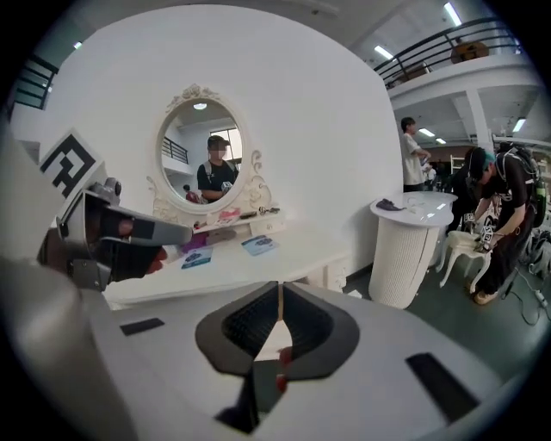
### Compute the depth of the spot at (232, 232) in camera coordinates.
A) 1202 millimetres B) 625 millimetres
B

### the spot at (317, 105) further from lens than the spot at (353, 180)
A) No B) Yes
A

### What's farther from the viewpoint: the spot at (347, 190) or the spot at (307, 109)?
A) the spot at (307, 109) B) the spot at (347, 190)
B

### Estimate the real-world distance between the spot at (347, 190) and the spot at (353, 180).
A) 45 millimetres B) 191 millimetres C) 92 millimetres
C

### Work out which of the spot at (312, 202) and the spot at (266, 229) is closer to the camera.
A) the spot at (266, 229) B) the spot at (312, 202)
A

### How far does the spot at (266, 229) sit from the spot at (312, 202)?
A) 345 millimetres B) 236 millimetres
A

